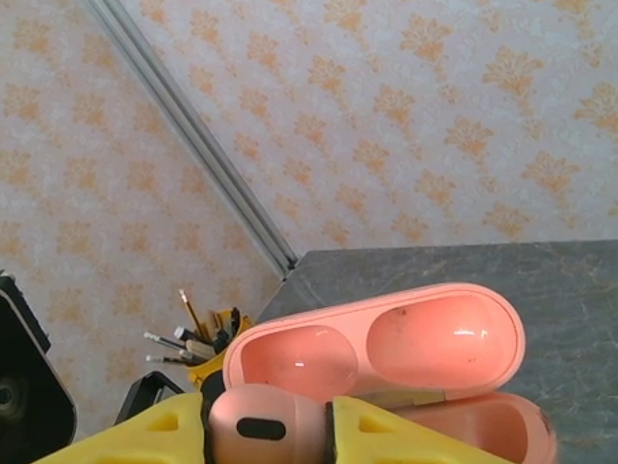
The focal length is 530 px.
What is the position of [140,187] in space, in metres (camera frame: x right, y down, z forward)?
(-0.261, -0.070, 0.810)

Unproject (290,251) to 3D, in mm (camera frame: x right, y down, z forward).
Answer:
(-35, 35, 980)

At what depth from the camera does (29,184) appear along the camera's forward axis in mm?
694

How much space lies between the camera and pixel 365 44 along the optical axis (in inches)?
23.83

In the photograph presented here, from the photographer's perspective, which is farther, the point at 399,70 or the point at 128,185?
the point at 128,185

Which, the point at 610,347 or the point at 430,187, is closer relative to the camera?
the point at 610,347

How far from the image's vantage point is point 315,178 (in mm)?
811

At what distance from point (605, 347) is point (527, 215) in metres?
0.190

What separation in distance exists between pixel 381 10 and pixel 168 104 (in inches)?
15.80

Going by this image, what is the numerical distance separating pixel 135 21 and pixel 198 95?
0.471 ft

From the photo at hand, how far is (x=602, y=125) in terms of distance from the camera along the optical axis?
1.739 feet

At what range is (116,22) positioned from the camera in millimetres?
772

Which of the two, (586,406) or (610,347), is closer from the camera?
(586,406)

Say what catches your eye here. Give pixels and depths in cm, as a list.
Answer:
- coral-pink earbud (270, 436): 8.0 cm
- open case (380, 353): 11.1 cm

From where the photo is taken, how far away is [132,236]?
797 millimetres

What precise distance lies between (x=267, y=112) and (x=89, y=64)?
0.274 meters

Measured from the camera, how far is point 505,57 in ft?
1.749

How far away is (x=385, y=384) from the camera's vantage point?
11.0cm
